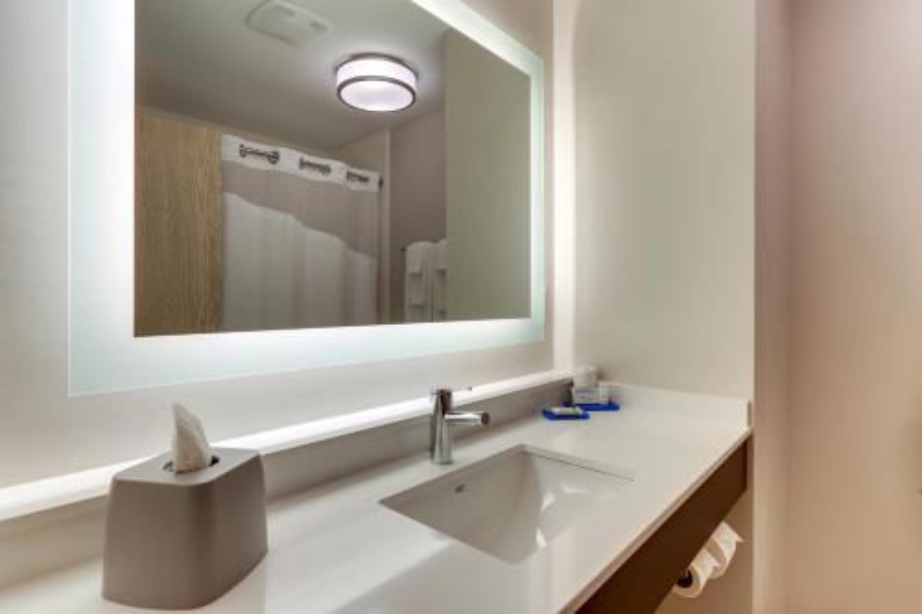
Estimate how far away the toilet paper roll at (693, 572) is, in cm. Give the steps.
Edges: (712, 554), (682, 596)
Actual size ≈ 11.3 cm
Size in the image = √((712 − 682)² + (596 − 554)²) = 52 px
Focal length ≈ 460 px
Depth = focal length × actual size ÷ size in the image = 460 × 11.3 ÷ 52 = 100.0 cm
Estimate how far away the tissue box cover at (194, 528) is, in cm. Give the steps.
Edges: (105, 528), (267, 528)
Actual size ≈ 17.4 cm
Size in the image = 267 − 105 = 162 px
Depth = focal length × actual size ÷ size in the image = 460 × 17.4 ÷ 162 = 49.4 cm
